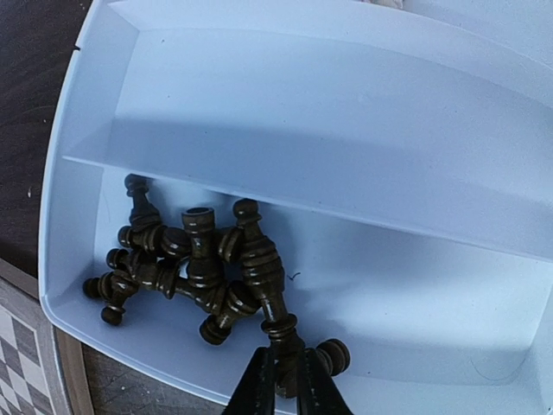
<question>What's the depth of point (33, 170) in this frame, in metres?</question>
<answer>0.156 m</answer>
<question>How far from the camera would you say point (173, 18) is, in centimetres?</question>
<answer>12.0 cm</answer>
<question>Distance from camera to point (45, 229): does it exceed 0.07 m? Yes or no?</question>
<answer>yes</answer>
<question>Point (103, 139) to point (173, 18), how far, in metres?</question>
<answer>0.073 m</answer>
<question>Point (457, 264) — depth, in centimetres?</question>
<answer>11.7 cm</answer>
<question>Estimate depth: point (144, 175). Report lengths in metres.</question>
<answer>0.128 m</answer>
